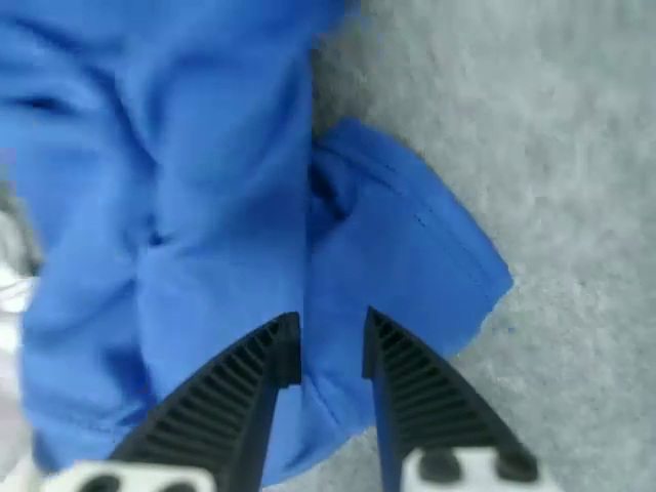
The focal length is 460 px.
**Depth to the fabric located at 206,205, please.
A: 36.6 cm
B: 18.0 cm**
B

**What's the camera depth reading for the spot at pixel 601,230?
A: 19.2 cm
B: 40.0 cm
C: 83.1 cm
D: 9.3 cm**
A

**Along the viewing direction, how far away is the spot at pixel 314,176?
A: 10.4 cm
B: 20.4 cm**
B

